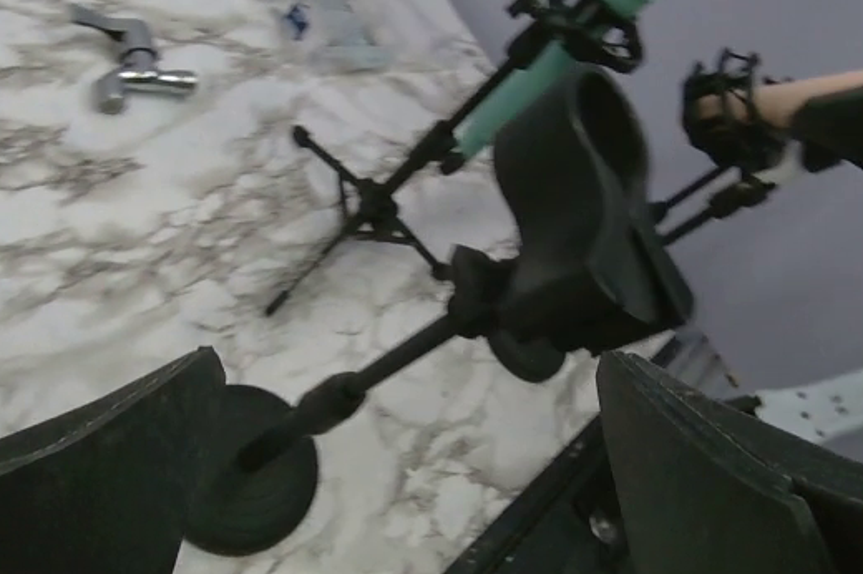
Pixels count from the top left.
> Splitting the image down the middle, would the right piece hold less or more of the clip stand at (563, 5) than the left piece?
more
> Between saying the clip stand at (563, 5) is on the photo's right and saying it is on the photo's left, which is accurate, the second or the first?
the first
